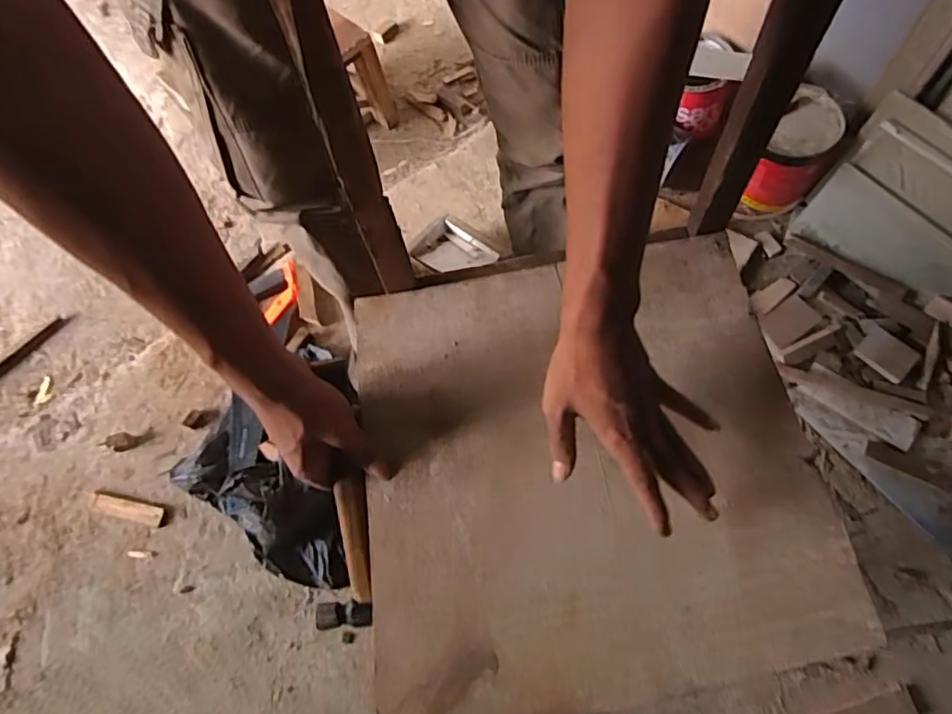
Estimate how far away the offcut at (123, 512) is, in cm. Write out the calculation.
Opposite edges: (90, 499), (165, 518)
Physical size ≈ 12.0 cm
Size in the image = √((165 - 90)² + (518 - 499)²) = 77 px
Focal length ≈ 580 px
Distance = focal length × physical size / size in the image = 580 × 12.0 / 77 = 90.4 cm
